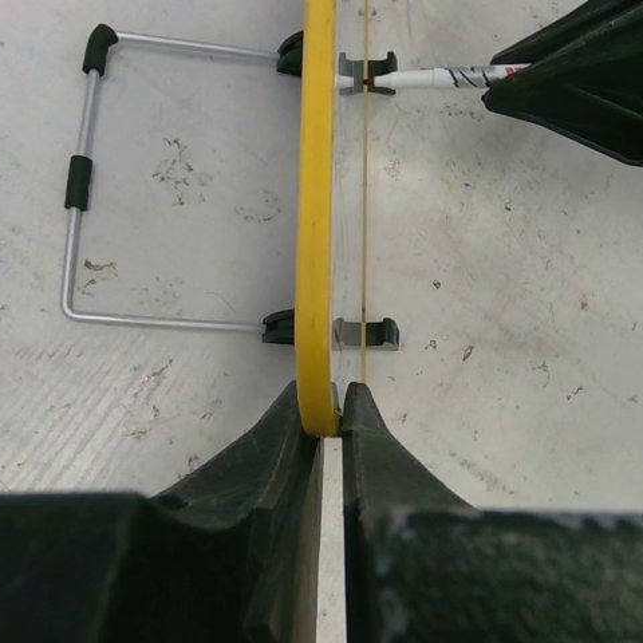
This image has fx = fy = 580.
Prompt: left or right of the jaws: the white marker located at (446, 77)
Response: Right.

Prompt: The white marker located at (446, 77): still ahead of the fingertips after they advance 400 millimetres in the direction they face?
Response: No.

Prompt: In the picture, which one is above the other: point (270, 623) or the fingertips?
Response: The fingertips.

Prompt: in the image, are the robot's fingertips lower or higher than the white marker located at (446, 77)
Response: Lower.

